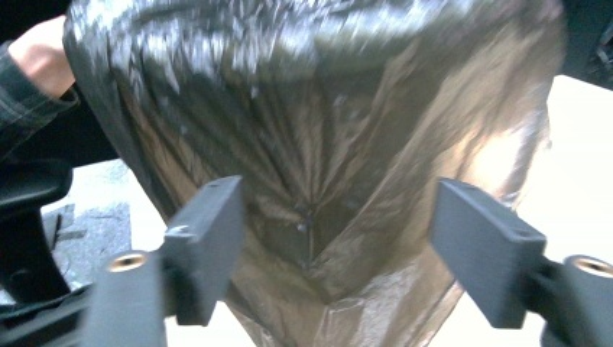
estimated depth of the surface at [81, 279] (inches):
42.8
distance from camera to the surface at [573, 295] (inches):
2.2
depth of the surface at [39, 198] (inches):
14.8
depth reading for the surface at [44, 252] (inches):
17.6
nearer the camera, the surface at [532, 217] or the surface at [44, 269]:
surface at [532, 217]
